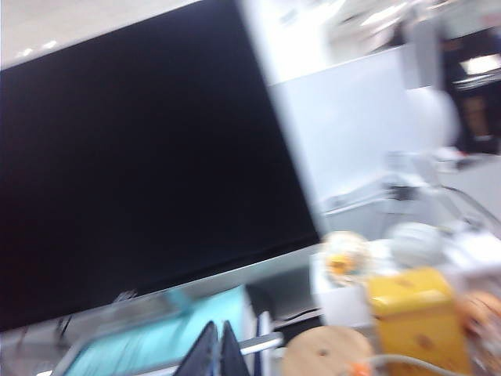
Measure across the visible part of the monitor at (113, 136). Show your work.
Actual span ≈ 29.9 cm
Edge pixels: (84, 42), (161, 289)
Span in pixels = sqrt((161 - 84)^2 + (289 - 42)^2) = 259 px
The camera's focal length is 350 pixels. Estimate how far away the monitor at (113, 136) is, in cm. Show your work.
Distance from the camera = focal length * actual span / span in pixels = 350 * 29.9 / 259 = 40.4 cm
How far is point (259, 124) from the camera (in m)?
0.41
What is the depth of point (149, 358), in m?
0.46
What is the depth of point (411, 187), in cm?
57.3
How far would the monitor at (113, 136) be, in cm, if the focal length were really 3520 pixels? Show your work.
Distance from the camera = focal length * actual span / span in pixels = 3520 * 29.9 / 259 = 406.4 cm
